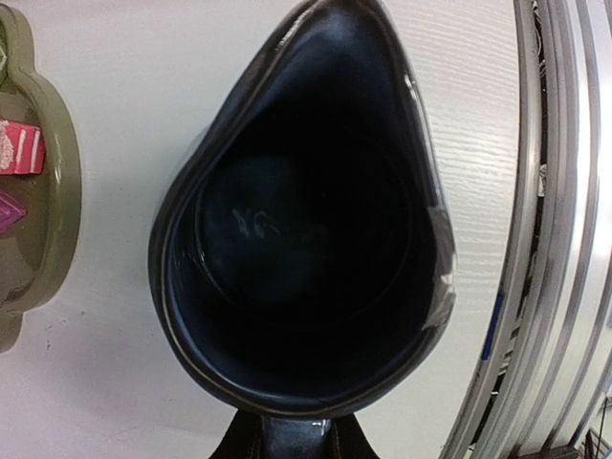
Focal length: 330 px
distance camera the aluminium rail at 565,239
~0.133 m.

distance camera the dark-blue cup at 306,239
~0.132 m.

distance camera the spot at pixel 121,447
~0.178 m.

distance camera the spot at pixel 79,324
~0.166 m.

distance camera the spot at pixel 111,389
~0.171 m.

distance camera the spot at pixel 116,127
~0.150 m.

